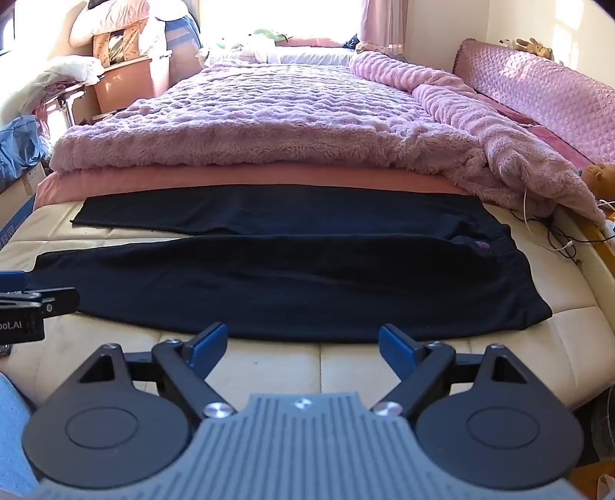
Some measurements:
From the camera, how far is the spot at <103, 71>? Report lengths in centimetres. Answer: 113.8 centimetres
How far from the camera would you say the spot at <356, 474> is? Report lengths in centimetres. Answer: 3.9 centimetres
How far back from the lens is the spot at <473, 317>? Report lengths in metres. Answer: 0.339 metres
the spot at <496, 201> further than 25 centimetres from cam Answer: yes
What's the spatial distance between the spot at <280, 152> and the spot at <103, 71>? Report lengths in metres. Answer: 1.601 metres
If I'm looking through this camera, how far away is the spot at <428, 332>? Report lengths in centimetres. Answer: 32.7 centimetres
